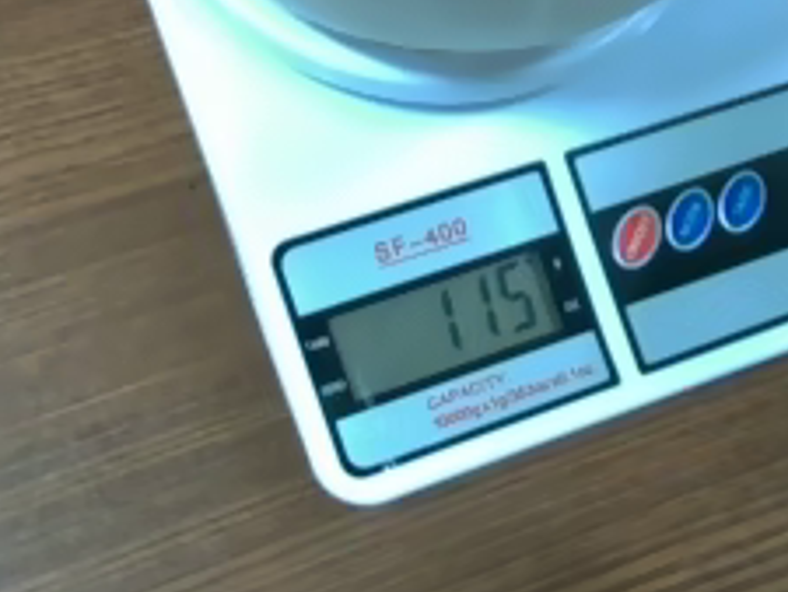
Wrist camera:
Q: How wide do my fingers need to spread to hold the display at pixel (464, 320)? In centimetres, please. Number only.
A: 2
Q: How long is the display at pixel (464, 320) please? In centimetres, please. Number only.
A: 5
